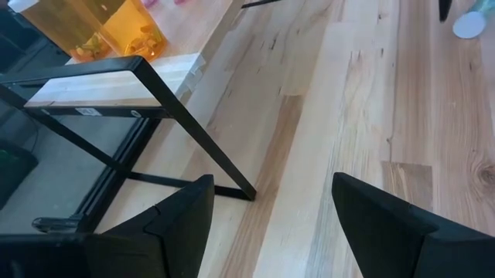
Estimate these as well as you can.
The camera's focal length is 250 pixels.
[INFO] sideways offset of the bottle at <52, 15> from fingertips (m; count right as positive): -0.172
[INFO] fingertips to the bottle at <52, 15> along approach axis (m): 0.127
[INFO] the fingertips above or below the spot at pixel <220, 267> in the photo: above
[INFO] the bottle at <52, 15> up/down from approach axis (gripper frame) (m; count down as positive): -0.083
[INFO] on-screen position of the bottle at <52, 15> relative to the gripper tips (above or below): above
